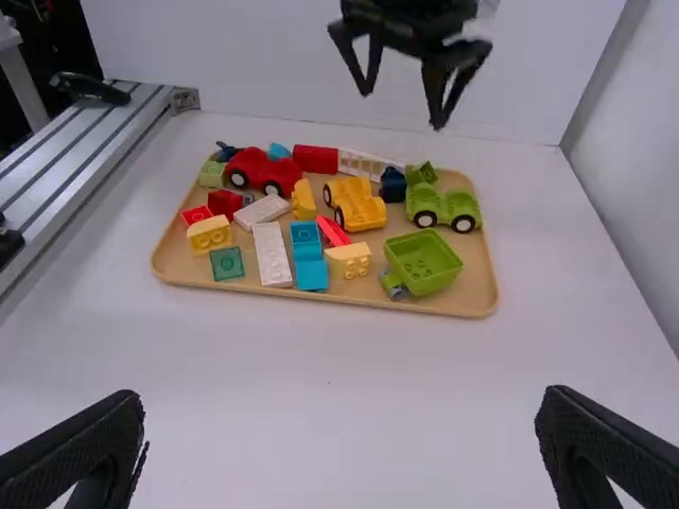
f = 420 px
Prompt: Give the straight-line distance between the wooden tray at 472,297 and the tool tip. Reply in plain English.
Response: The wooden tray at 472,297 lies roughly 38.7 cm from the fingertips.

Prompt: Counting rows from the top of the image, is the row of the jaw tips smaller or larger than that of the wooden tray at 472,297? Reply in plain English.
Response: The row number is larger for the jaw tips.

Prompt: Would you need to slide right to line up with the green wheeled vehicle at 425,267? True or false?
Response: true

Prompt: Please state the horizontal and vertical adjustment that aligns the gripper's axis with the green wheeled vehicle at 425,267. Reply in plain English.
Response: The alignment correction needed for the green wheeled vehicle at 425,267 in the gripper's frame is 9.0 cm right and 13.3 cm down.

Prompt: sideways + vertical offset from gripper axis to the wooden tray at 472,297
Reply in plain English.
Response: The in-plane displacement from the gripper axis to the wooden tray at 472,297 amounts to 14.1 cm right and 16.3 cm down.

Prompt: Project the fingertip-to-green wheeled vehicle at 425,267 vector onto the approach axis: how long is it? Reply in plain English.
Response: To be level with the green wheeled vehicle at 425,267, the gripper must still advance 33.3 cm.

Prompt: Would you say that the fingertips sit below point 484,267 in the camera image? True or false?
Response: True.

